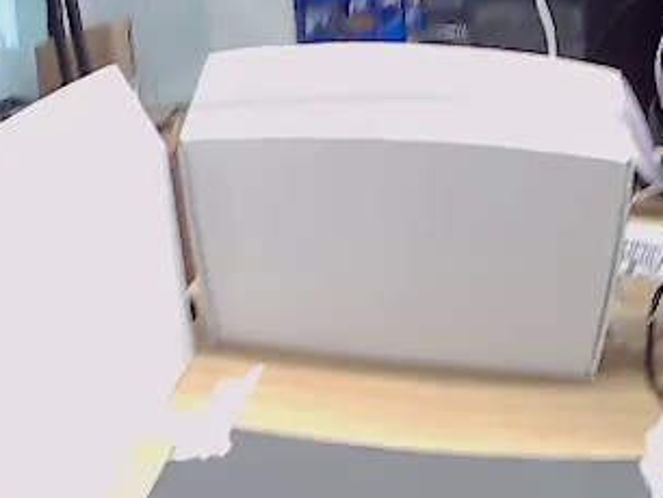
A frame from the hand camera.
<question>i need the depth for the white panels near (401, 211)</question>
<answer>17.4 inches</answer>
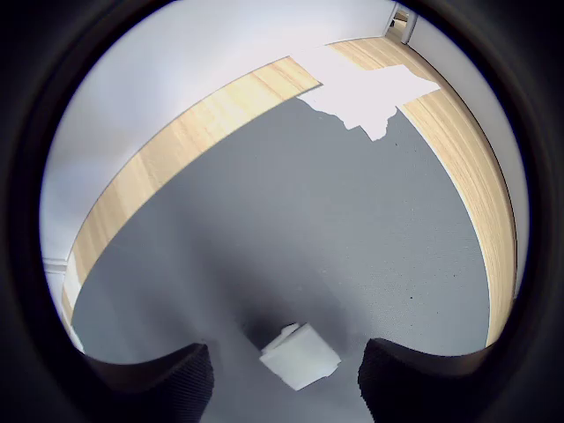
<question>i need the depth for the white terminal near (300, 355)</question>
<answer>3.4 inches</answer>
